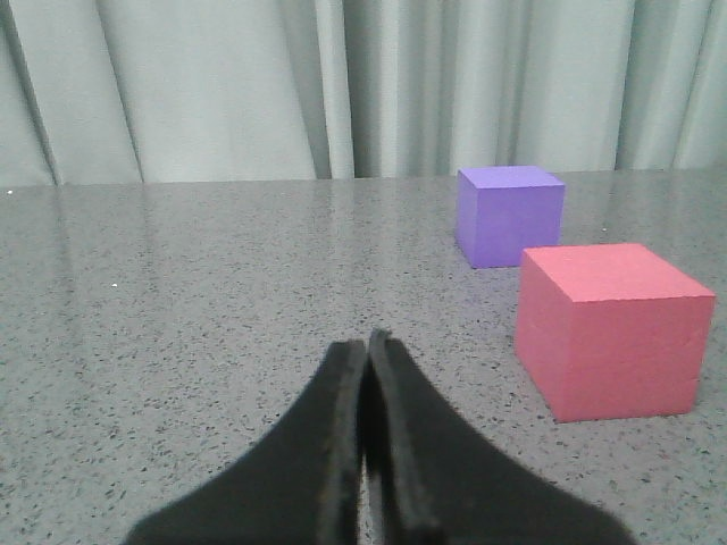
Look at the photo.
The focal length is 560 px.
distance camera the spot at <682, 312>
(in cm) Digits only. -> 22.7
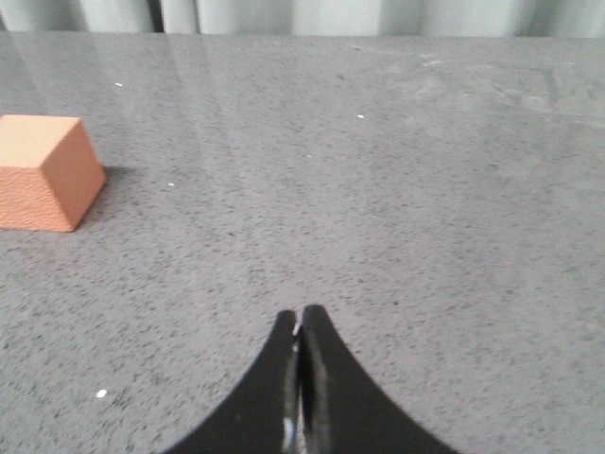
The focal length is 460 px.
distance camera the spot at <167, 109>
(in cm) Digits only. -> 47.0
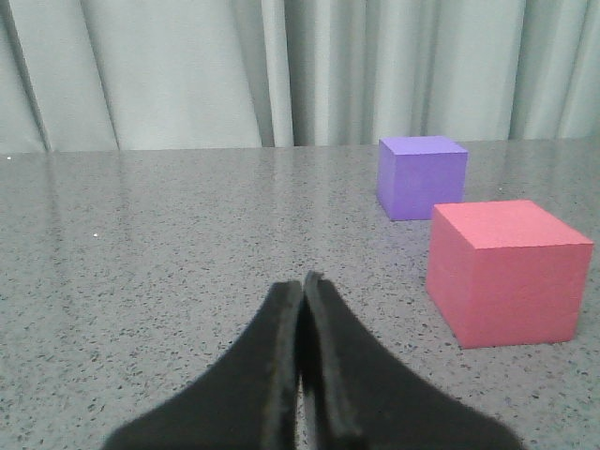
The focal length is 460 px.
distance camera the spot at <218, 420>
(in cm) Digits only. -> 6.1
